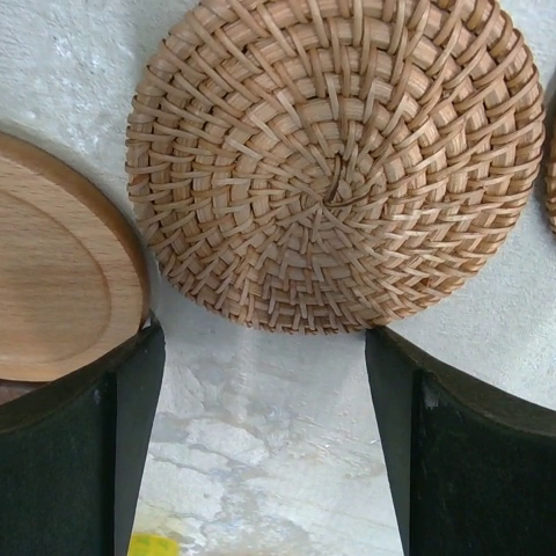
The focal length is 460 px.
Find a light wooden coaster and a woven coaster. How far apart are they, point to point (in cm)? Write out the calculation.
Light wooden coaster: pixel (19, 280), depth ~ 12.8 cm
Woven coaster: pixel (335, 155), depth ~ 10.3 cm
Difference in the image plane ~ 9.0 cm
Depth difference = 12.8 - 10.3 = 2.5 cm
Straight-line distance = sqrt(difference in the image plane**2 + depth difference**2) = sqrt(9.0**2 + 2.5**2) = 9.3 cm
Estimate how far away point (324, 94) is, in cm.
9.4
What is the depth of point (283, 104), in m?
0.095
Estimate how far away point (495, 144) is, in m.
0.097
